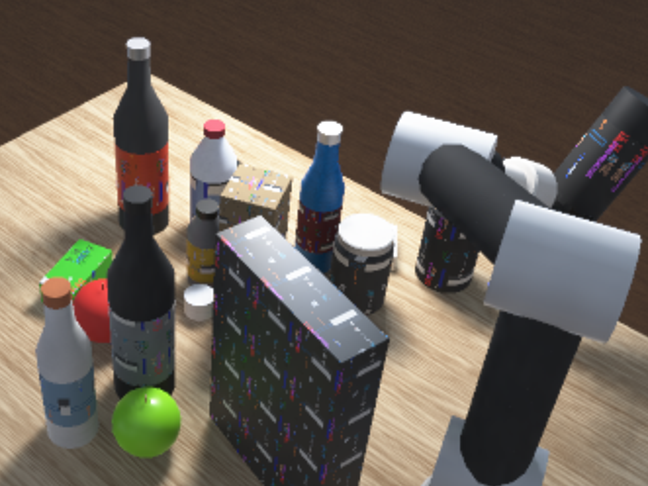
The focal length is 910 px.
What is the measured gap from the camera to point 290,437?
0.930 metres

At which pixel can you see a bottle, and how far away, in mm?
(202, 243), 1197 mm

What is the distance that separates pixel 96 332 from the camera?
1.120 m

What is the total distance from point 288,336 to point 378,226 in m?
0.380

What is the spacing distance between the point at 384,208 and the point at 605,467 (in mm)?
505

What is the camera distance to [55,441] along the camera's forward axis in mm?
1037

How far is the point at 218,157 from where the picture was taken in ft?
4.069

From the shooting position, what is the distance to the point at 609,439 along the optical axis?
1.140m

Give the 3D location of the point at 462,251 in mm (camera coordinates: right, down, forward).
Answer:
(184, 11, 1244)

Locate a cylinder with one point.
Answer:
(198,302)

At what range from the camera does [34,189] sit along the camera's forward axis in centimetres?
138.1

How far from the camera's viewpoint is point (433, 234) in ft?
4.078

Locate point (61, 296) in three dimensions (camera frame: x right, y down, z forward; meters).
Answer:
(-0.265, 0.055, 0.901)

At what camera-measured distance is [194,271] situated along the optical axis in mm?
1234

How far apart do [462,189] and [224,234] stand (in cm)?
23.6

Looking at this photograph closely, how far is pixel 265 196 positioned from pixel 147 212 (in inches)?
8.09
